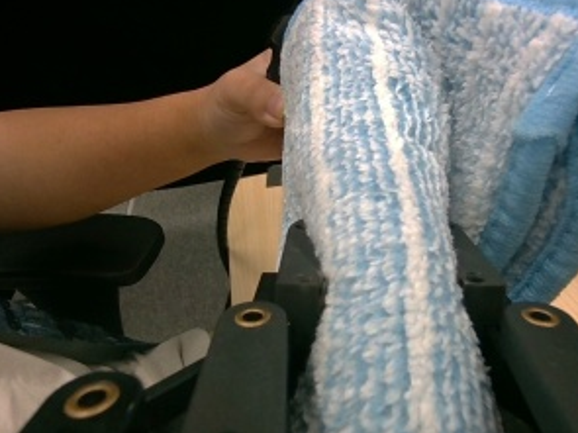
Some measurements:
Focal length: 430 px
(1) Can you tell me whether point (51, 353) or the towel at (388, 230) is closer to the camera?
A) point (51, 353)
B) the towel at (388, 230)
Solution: B
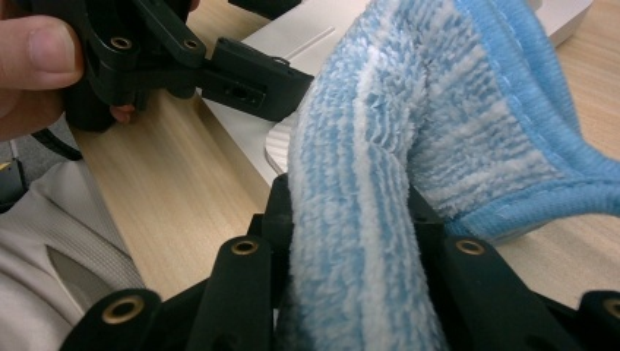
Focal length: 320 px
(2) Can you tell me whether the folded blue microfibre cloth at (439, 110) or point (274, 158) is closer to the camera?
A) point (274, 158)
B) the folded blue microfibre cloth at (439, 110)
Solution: B
